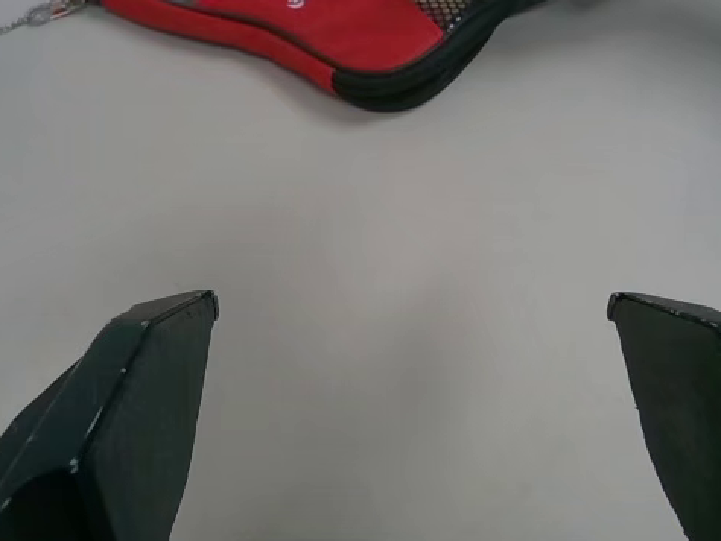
- Pixel 700,456 and pixel 482,28: which one is nearer to the camera?
- For pixel 700,456 versus pixel 482,28, closer to the camera is pixel 700,456.
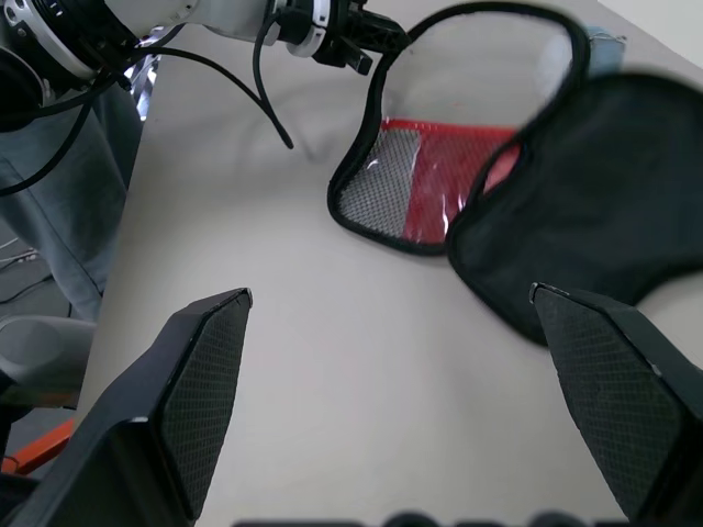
- Pixel 326,60 and pixel 199,495: which one is nearer to the camera?
- For pixel 326,60 versus pixel 199,495, closer to the camera is pixel 199,495.
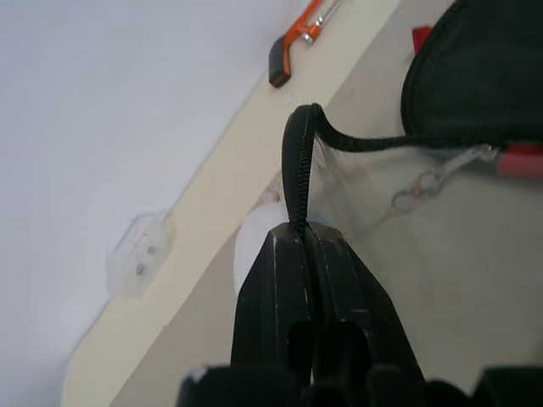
- Pixel 297,41 and pixel 279,277: which one is nearer to the camera?
- For pixel 297,41 versus pixel 279,277, closer to the camera is pixel 279,277.
